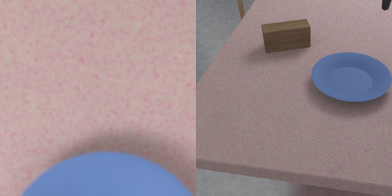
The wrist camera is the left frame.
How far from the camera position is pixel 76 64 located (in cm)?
31.8

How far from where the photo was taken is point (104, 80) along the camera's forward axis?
0.32 metres

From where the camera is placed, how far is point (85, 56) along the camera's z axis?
31.8cm

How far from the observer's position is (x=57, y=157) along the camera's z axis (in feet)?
1.03

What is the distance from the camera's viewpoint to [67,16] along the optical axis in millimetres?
320
